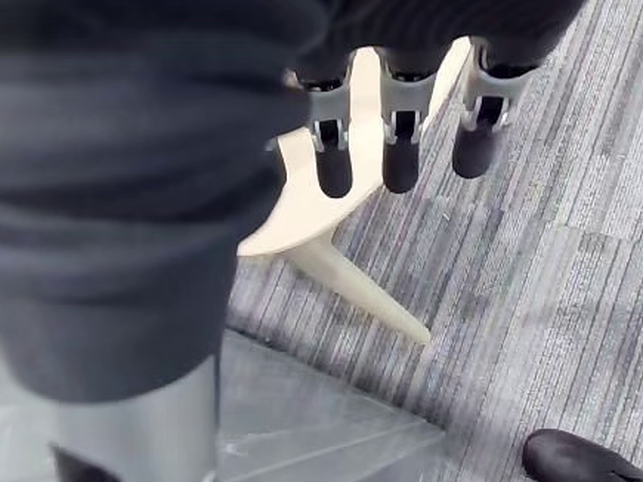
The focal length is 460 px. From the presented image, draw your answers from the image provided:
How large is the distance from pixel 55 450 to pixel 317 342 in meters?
0.597

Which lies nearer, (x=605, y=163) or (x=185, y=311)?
(x=185, y=311)

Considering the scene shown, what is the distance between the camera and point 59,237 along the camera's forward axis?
5.2cm

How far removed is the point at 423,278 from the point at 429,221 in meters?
0.083

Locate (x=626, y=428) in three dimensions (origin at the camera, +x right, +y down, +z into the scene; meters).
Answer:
(0.327, 0.201, 0.497)

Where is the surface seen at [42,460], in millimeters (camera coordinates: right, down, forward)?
(-112, 88, 184)

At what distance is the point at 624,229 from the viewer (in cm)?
55.7

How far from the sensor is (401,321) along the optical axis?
51.4 centimetres

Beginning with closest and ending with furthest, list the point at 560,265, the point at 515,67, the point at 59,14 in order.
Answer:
the point at 59,14 < the point at 515,67 < the point at 560,265

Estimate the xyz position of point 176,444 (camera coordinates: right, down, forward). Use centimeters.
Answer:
(-2.2, 3.1, 7.0)

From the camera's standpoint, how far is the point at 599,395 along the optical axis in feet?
1.688

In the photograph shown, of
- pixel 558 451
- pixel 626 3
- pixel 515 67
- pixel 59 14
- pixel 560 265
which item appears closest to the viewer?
pixel 59 14

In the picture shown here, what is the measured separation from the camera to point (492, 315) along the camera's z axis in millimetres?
580

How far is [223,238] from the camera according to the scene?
2.41 inches

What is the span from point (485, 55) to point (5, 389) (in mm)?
238

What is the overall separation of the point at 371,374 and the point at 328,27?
59.1 cm

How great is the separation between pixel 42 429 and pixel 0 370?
47mm

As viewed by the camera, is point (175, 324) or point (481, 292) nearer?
point (175, 324)

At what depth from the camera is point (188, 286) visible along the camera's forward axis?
60mm

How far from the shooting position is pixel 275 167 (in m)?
0.066

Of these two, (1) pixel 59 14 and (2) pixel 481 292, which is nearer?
(1) pixel 59 14

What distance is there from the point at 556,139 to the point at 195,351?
660 mm

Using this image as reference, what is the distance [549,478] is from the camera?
1.577 ft
